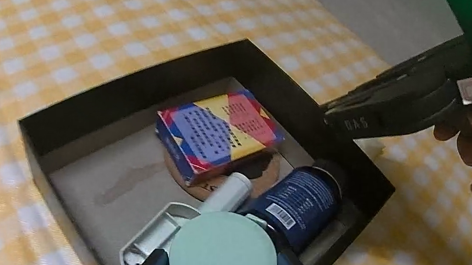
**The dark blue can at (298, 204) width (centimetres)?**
About 4.6 centimetres, judging by the image.

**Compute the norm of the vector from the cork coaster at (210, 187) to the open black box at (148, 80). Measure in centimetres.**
Around 9.3 centimetres.

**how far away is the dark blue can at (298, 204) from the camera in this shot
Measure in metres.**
Roughly 0.231 metres from the viewpoint.

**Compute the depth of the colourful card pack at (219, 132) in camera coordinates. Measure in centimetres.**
Maybe 27.6 centimetres.

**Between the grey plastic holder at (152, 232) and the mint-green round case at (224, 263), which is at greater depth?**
The grey plastic holder is further away.

